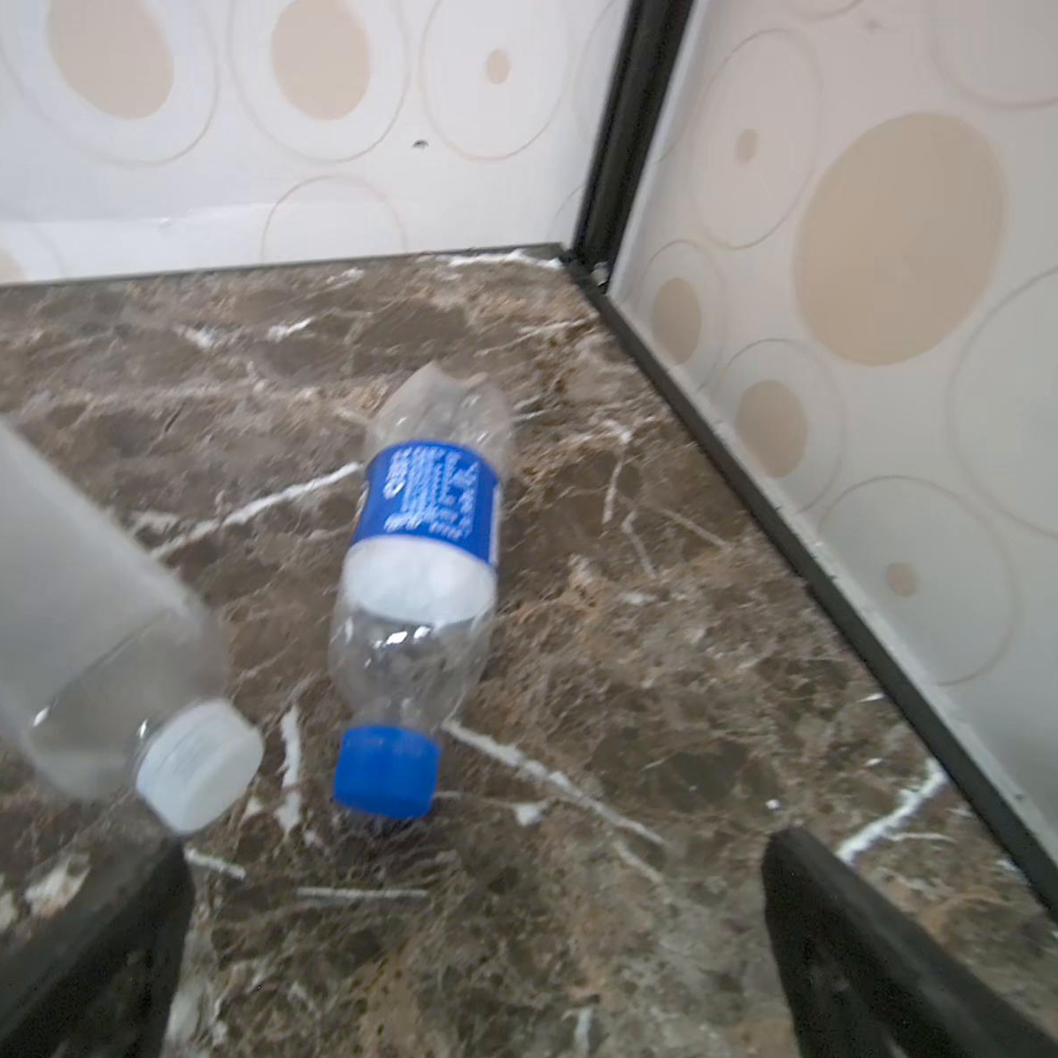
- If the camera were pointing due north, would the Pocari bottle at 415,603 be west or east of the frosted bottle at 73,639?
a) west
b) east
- b)
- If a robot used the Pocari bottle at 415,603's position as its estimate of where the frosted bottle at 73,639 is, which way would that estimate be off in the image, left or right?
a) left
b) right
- b)
